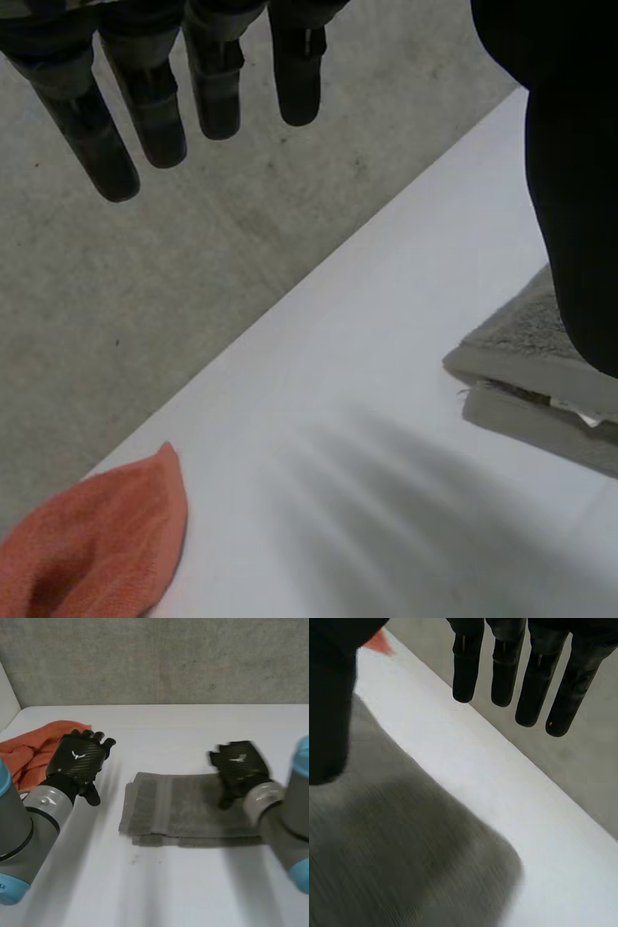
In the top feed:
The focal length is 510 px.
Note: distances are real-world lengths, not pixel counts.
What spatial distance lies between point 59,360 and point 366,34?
62.2cm

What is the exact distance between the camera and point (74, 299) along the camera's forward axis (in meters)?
0.62

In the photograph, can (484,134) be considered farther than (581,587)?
Yes

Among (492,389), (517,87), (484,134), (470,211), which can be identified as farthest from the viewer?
(517,87)

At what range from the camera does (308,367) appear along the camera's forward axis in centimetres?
46.4

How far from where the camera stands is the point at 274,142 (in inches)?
27.63

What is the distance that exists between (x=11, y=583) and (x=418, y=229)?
0.49 metres

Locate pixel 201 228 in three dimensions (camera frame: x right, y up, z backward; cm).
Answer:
(-14.2, 10.7, -67.2)

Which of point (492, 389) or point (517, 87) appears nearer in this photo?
point (492, 389)

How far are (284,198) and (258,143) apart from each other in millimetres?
80

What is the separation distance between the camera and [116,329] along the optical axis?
0.64 meters

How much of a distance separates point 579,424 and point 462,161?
21.66 inches

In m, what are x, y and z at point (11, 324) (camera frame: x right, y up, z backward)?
(-0.350, -0.019, -0.593)

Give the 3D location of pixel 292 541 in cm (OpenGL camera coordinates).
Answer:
(-1.0, -13.4, -28.8)

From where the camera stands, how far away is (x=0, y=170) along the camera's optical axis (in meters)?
0.58

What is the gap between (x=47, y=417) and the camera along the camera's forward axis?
616 millimetres

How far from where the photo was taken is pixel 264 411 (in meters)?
0.45

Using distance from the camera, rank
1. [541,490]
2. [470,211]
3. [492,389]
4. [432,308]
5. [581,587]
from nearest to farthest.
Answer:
[581,587], [541,490], [492,389], [432,308], [470,211]

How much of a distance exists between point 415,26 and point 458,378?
2.189ft

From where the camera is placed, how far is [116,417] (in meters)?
0.65

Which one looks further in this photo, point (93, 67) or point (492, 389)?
point (93, 67)

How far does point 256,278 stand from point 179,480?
33.7 centimetres

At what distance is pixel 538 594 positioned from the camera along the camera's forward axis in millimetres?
183
